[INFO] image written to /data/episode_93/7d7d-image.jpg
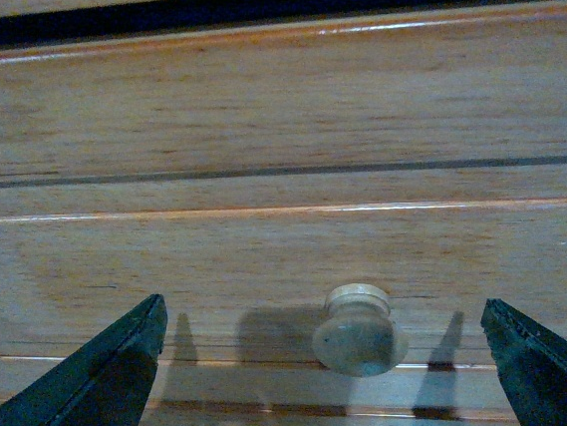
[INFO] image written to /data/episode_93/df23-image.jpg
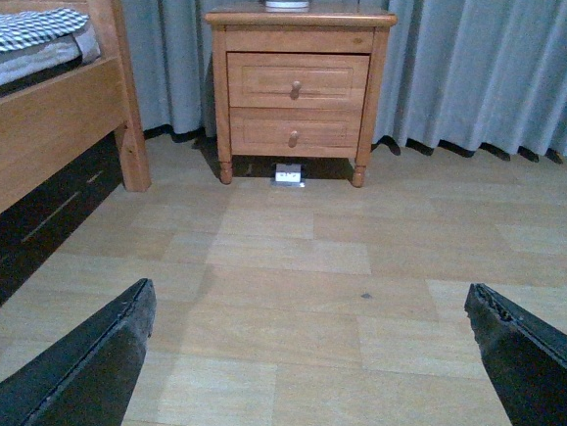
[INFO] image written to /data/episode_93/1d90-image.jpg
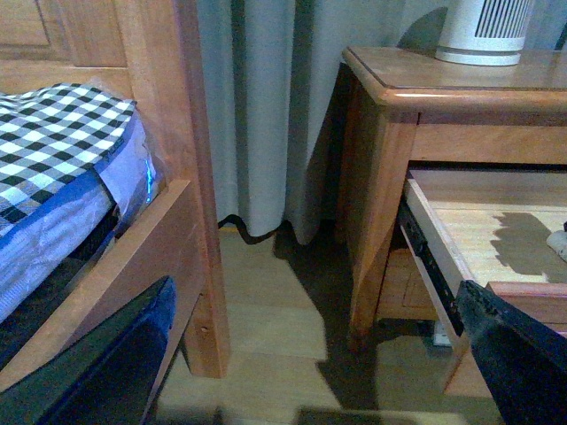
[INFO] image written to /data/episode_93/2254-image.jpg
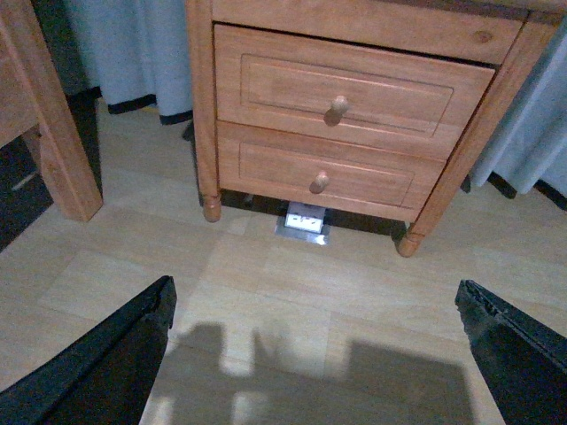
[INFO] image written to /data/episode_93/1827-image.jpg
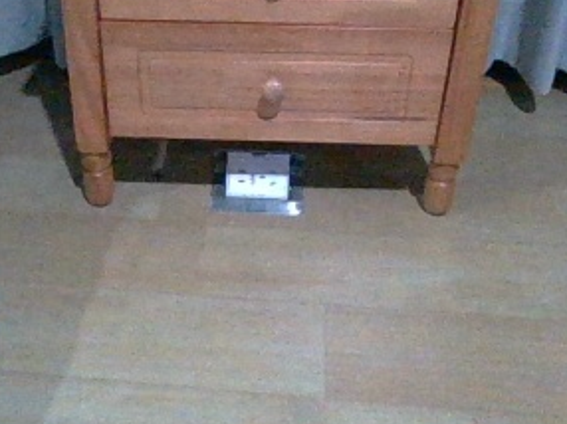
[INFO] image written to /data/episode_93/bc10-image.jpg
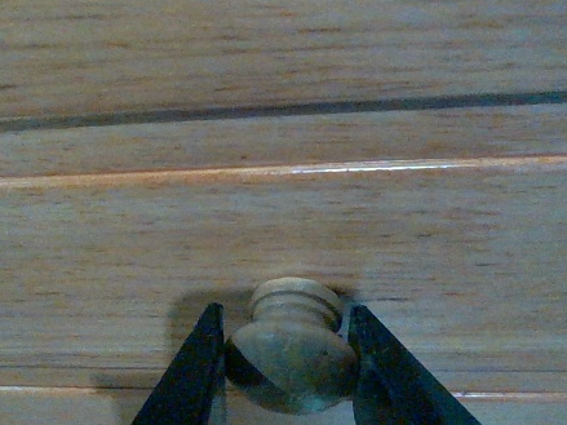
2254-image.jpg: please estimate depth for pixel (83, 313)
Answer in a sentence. The estimated depth of pixel (83, 313) from the camera is 601 millimetres.
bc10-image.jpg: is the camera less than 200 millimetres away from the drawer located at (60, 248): yes
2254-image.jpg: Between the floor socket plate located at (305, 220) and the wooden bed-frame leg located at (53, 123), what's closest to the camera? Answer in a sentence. Depth-wise, of the floor socket plate located at (305, 220) and the wooden bed-frame leg located at (53, 123), the nearer is the wooden bed-frame leg.
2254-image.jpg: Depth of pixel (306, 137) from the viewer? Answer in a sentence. Seen from the camera, pixel (306, 137) lies at a depth of 564 millimetres.
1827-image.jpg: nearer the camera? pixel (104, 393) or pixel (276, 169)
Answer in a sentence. Of pixel (104, 393) and pixel (276, 169), the camera is closer to pixel (104, 393).
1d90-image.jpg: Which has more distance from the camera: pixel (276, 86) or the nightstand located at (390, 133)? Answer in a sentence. Of the nightstand located at (390, 133) and pixel (276, 86), the one sitting further away is pixel (276, 86).
